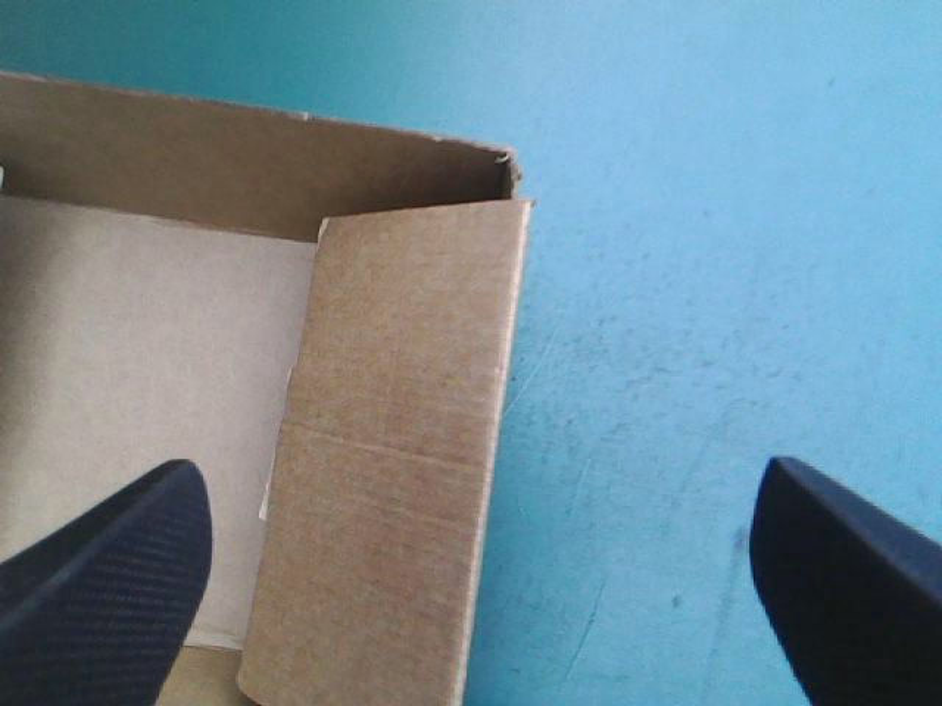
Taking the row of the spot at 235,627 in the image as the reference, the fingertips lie above it.
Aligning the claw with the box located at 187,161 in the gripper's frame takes 10.8 centimetres to the left and 3.1 centimetres up.
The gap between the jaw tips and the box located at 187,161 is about 20.8 centimetres.
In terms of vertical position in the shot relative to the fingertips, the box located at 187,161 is further up.
